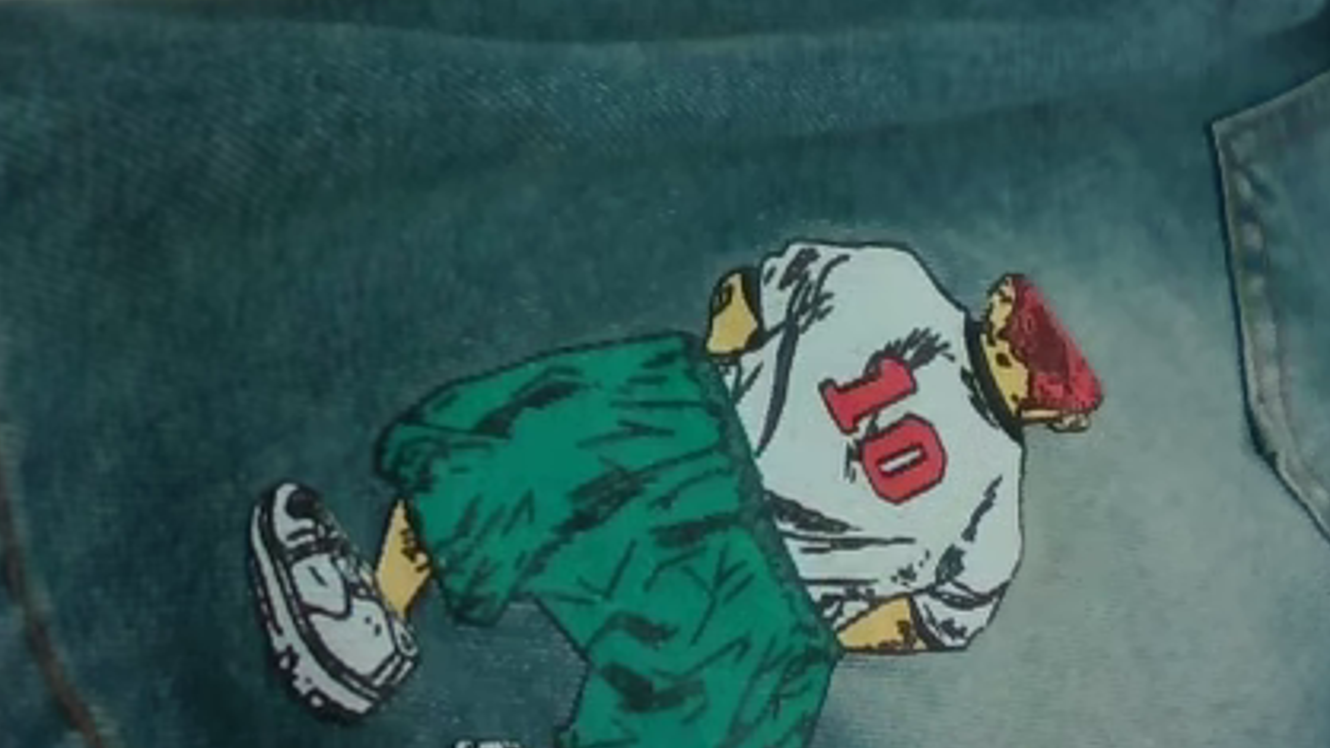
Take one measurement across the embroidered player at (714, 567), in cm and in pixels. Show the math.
Actual span ≈ 5.4 cm
Edge pixels: (583, 349), (811, 728)
Span in the image = √((811 - 583)² + (728 - 349)²) = 442 px
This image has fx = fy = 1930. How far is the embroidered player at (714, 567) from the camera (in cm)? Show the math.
Distance = focal length · actual span / span in the image = 1930 · 5.4 / 442 = 23.6 cm
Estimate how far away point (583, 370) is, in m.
0.235
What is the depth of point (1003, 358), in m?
0.289
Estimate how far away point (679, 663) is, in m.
0.228
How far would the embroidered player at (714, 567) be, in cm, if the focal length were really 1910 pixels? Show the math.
Distance = focal length · actual span / span in the image = 1910 · 5.4 / 442 = 23.3 cm
